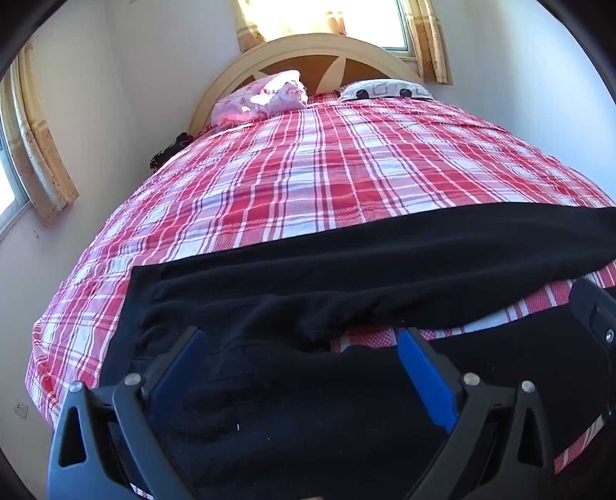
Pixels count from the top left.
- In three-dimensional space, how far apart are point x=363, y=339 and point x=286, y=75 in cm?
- ~141 centimetres
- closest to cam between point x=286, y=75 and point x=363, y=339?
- point x=363, y=339
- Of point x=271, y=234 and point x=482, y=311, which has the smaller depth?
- point x=482, y=311
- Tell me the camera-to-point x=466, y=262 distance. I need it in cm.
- ~18 centimetres
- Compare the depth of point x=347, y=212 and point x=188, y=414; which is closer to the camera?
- point x=188, y=414
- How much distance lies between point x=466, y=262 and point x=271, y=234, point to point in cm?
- ~23 centimetres
